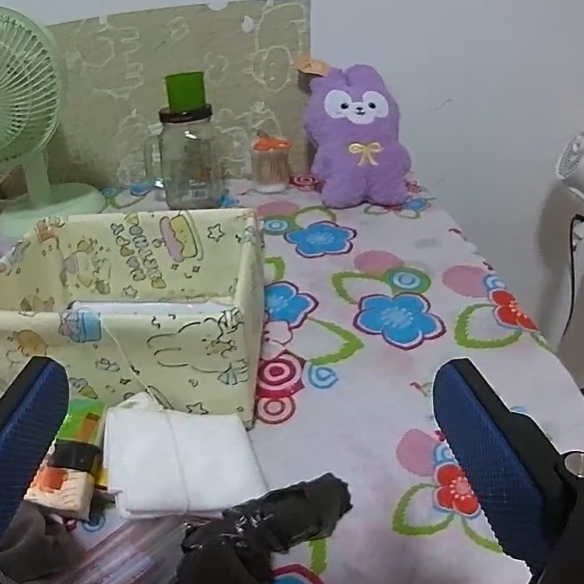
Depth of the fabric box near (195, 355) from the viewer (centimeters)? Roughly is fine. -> Somewhere near 27 cm.
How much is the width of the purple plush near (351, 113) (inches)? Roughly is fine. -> Approximately 5 in.
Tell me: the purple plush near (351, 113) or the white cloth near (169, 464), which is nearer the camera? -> That would be the white cloth.
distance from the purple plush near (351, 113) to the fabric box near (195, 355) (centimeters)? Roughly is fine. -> Roughly 45 cm.
